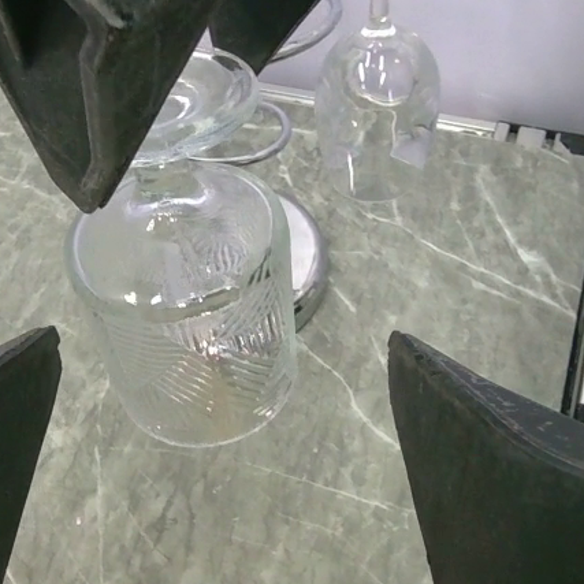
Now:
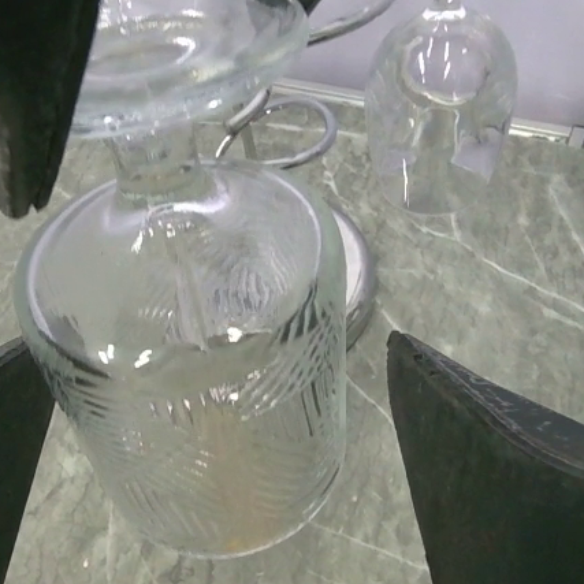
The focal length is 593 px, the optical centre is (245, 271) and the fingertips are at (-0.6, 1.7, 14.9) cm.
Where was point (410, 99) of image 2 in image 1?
[354, 102]
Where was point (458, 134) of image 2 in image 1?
[396, 133]
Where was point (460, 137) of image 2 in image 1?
[397, 135]
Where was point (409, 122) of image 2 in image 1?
[352, 123]
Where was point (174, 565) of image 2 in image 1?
[159, 517]
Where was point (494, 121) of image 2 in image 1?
[423, 120]
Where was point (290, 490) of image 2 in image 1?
[253, 398]
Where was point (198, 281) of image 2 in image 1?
[189, 251]
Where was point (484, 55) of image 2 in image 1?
[413, 66]
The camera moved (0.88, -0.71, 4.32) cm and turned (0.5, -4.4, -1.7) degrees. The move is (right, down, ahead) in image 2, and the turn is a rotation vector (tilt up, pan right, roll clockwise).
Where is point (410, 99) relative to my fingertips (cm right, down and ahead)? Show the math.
In image 1: (354, 102)
Lens distortion: small
Corrected for the turn = (354, 102) rotated by (-0.5, 4.4, 1.7) degrees = (407, 109)
Shift in y = 109 - 99 = 10 px
Pixels from centre = 109 - 271 = -162 px
Depth = (focal length * move down - pixels from centre * move ahead) / shift = (593 * (-0.71) - (-162) * 4.32) / 10 = (-421.03 - (-699.84)) / 10 = 278.81 / 10 = 27.9 cm
Right of the camera = (x - centre x) * depth / focal length = (410 - 245) * 27.9 / 593 = 7.8 cm
Down from the camera = (y - centre y) * depth / focal length = (99 - 271) * 27.9 / 593 = -8.1 cm
Offset = (right, down, depth) - fingertips = (7.8, -8.1, 27.9) - (-0.6, 1.7, 14.9) = (8.4, -9.8, 13.0) cm
Between the fingers? no
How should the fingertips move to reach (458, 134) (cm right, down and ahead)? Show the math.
In image 1: (396, 133)
Lens distortion: small, but the parallax is too slight for a reliable depth
Estimated depth ~ 28.3 cm
Right of the camera = (x - centre x) * depth / focal length = (458 - 245) * 28.3 / 593 = 10.2 cm
Down from the camera = (y - centre y) * depth / focal length = (134 - 271) * 28.3 / 593 = -6.5 cm
Offset = (right, down, depth) - fingertips = (10.2, -6.5, 28.3) - (-0.6, 1.7, 14.9) = (10.8, -8.2, 13.4) cm
Between the fingers? no
